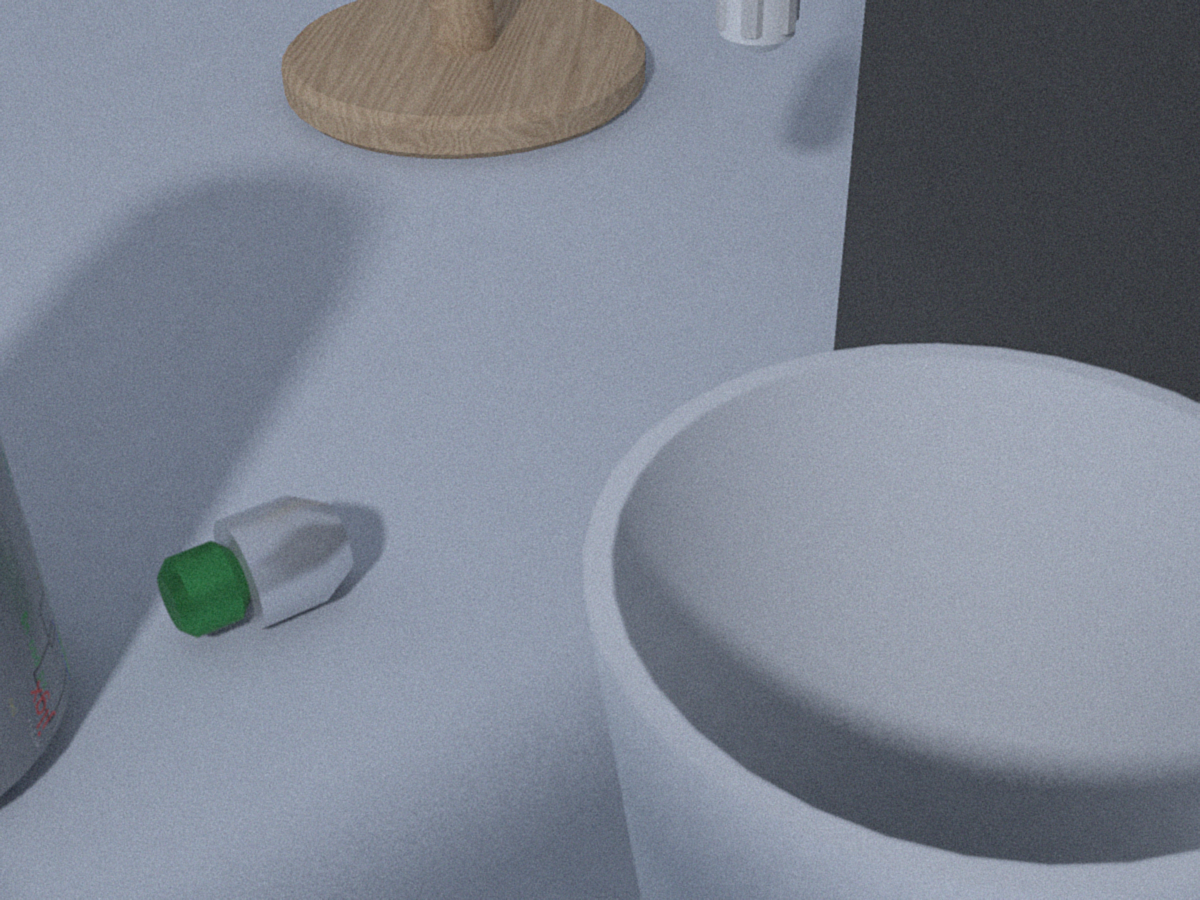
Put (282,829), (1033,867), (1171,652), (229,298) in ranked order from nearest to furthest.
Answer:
(1033,867) → (1171,652) → (282,829) → (229,298)

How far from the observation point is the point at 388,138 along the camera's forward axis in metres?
0.47

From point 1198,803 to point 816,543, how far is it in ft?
0.18

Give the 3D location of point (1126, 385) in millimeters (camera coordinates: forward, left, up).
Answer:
(186, -63, 8)

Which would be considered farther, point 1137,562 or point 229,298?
point 229,298

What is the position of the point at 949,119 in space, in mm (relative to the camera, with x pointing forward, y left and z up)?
(289, -65, 62)

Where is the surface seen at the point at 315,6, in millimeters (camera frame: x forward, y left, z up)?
(572, 105, 164)

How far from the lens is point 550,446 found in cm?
35.1

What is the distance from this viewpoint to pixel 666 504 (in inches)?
7.11

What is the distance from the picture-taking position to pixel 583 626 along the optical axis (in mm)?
303

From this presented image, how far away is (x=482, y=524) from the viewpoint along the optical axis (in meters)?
0.33

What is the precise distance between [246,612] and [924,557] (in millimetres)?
151

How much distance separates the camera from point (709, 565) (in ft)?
0.63

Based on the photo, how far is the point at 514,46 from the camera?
19.80 inches

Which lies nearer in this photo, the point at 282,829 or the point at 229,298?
the point at 282,829

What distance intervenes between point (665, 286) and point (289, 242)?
0.349 feet

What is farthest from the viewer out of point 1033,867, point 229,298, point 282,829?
point 229,298

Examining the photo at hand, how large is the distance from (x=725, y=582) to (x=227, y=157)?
12.70 inches

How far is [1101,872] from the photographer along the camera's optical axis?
0.422 feet

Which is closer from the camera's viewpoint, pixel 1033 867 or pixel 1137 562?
pixel 1033 867

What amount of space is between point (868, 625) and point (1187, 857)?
8.3 cm

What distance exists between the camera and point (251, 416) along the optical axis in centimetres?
36.2

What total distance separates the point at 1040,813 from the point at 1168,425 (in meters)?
0.06
